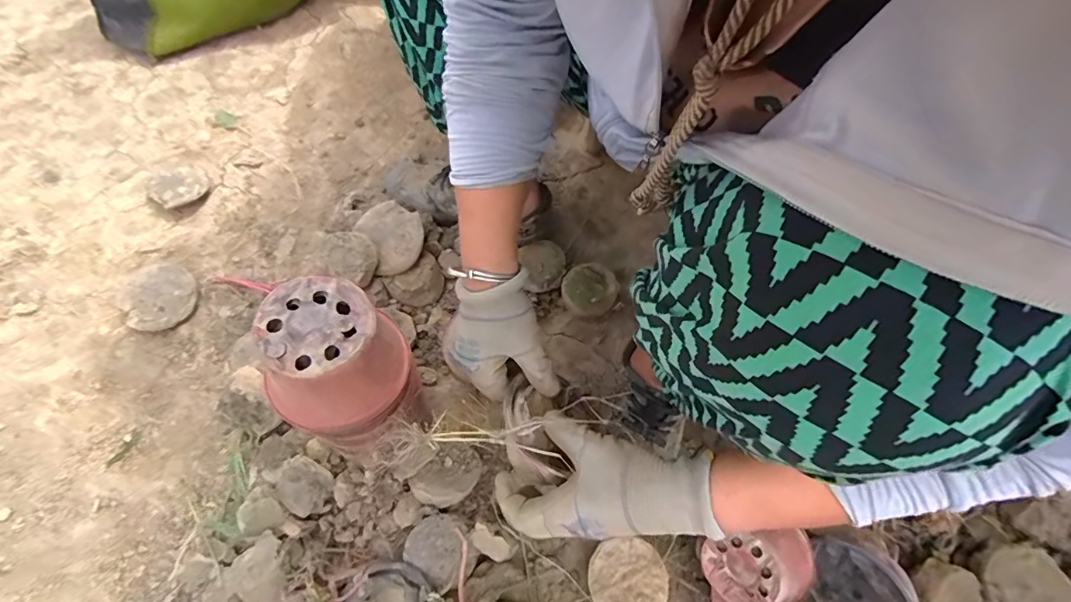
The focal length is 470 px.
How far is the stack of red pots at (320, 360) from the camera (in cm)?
31.5
